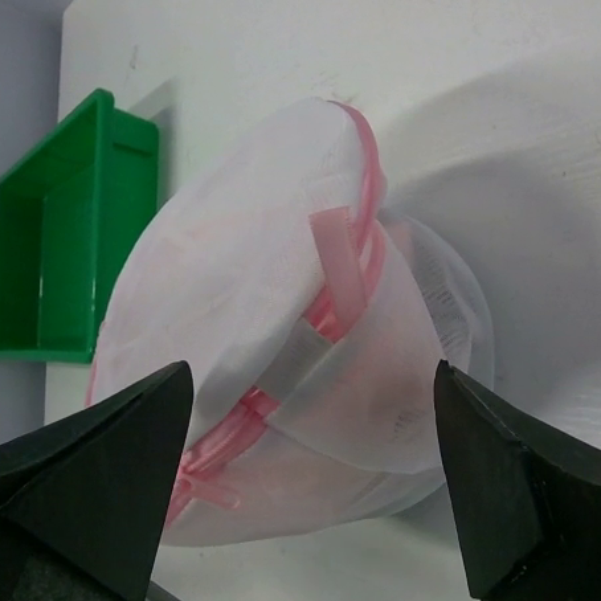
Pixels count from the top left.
Q1. Straight-line distance, gripper fingertips to the laundry bag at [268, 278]?
A1. ~0.033 meters

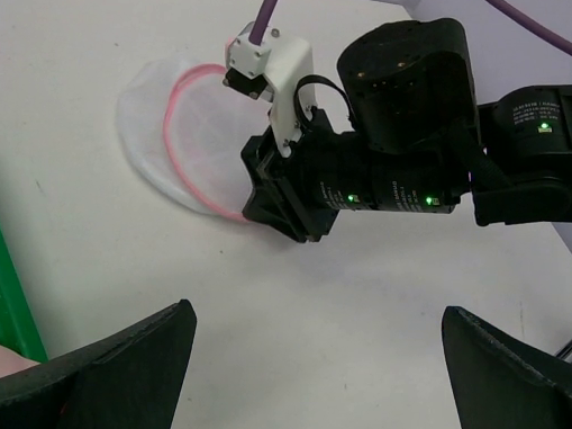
Q2. Straight-line distance, gripper fingertips to the green tray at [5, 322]?
A2. ~0.257 meters

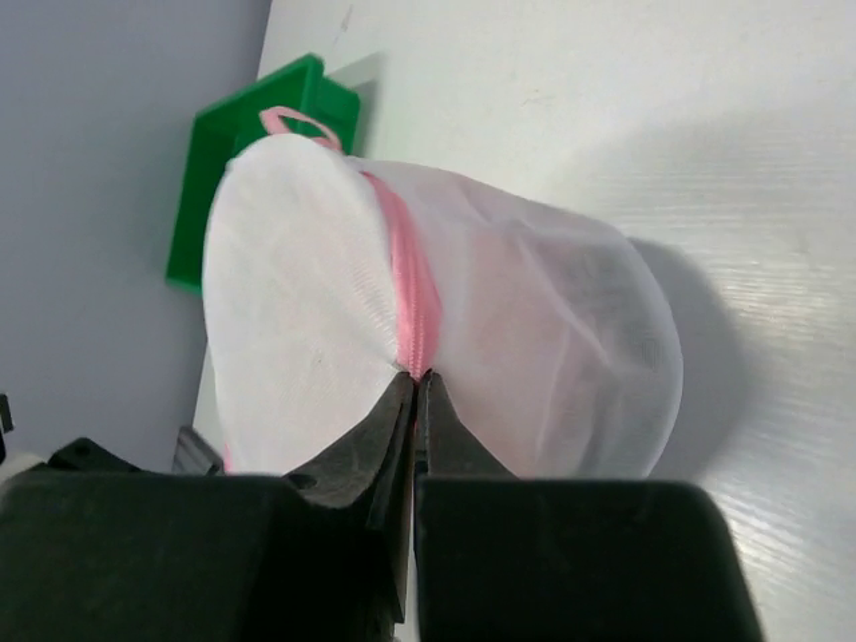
Q3. Straight-line distance, gripper fingertips to the laundry bag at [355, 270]?
A3. ~0.045 meters

